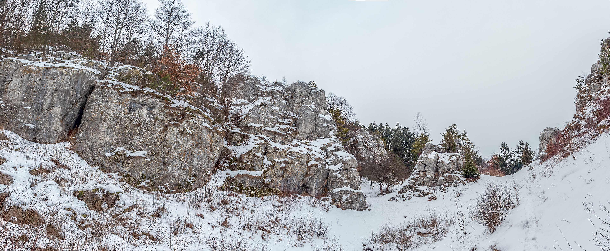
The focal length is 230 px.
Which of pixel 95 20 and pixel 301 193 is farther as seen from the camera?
pixel 95 20

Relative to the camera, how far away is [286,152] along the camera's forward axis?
17.0 metres

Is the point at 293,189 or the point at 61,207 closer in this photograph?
the point at 61,207

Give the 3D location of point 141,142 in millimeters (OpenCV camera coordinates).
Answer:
(-8464, 907, 11859)

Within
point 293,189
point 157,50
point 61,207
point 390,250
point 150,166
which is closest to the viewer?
point 61,207

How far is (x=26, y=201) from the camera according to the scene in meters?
5.79

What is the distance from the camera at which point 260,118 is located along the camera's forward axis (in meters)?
18.0

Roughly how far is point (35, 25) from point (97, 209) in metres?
17.5

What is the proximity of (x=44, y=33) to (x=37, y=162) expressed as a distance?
1314 centimetres

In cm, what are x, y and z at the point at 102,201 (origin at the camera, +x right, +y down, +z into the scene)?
(-668, 251, 754)

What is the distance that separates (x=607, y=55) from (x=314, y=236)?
19095 millimetres

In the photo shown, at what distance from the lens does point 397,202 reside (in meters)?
19.6

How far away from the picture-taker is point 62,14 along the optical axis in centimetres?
1786

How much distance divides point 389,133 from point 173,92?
37706mm

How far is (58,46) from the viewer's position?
16781mm

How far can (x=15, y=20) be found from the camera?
15766mm

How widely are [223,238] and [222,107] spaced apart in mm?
12565

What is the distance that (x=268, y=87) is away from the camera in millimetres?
20906

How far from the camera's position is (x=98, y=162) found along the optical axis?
35.4ft

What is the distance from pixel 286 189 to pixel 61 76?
44.8 feet

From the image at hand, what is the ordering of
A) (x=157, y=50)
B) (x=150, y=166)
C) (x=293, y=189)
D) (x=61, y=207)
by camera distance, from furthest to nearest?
(x=157, y=50) → (x=293, y=189) → (x=150, y=166) → (x=61, y=207)

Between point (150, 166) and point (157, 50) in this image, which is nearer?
point (150, 166)

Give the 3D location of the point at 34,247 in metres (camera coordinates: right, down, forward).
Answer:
(-5.01, 2.26, 4.24)
